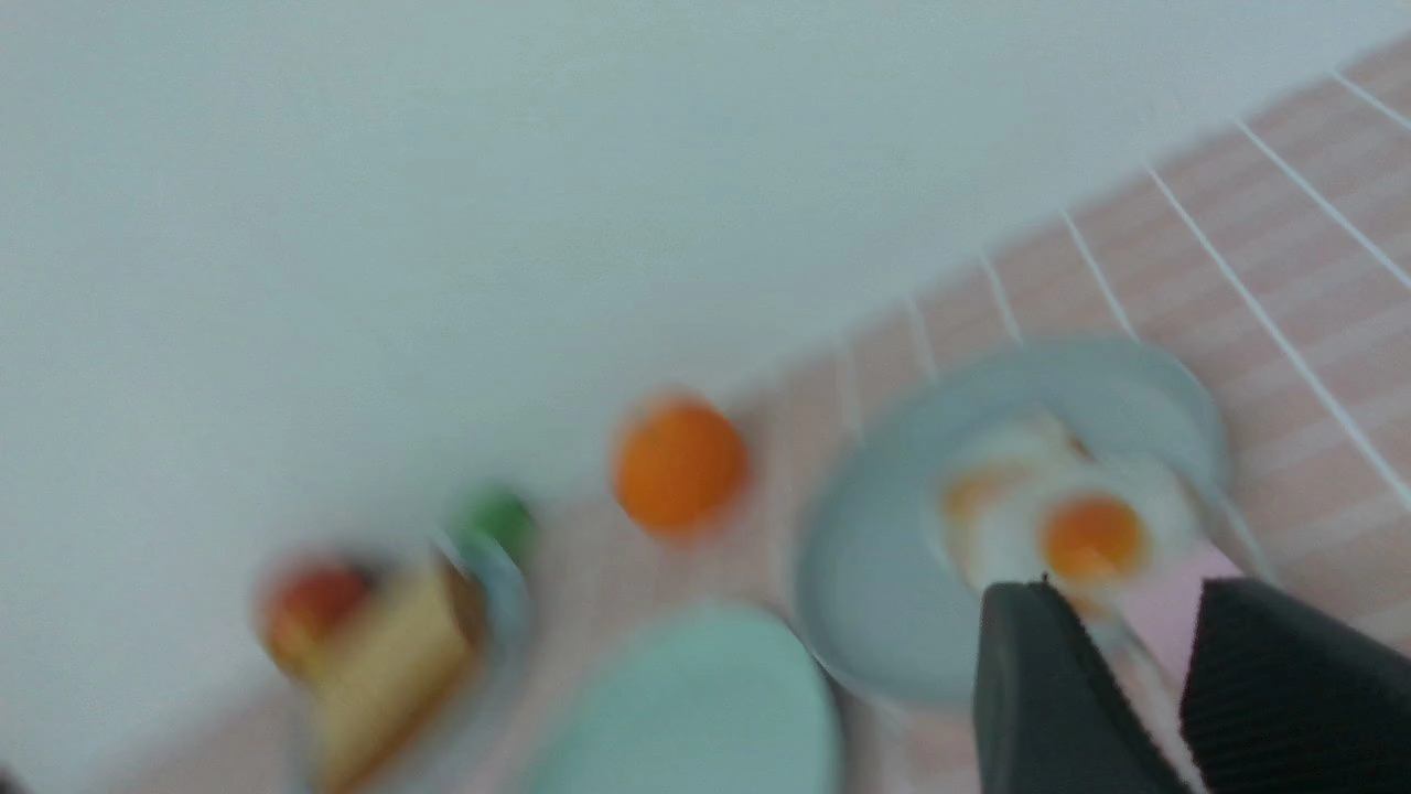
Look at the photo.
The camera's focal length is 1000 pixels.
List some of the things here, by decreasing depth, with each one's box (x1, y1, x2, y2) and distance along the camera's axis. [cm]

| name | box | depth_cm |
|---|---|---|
| green vegetable | [448, 485, 535, 568] | 65.8 |
| red apple | [259, 562, 371, 680] | 65.3 |
| bread | [312, 561, 485, 794] | 55.7 |
| orange fruit | [614, 395, 748, 539] | 52.5 |
| gray plate | [292, 535, 529, 794] | 49.9 |
| light green plate | [521, 605, 841, 794] | 41.4 |
| gray plate | [794, 337, 1229, 705] | 39.7 |
| fried egg | [966, 455, 1203, 616] | 35.7 |

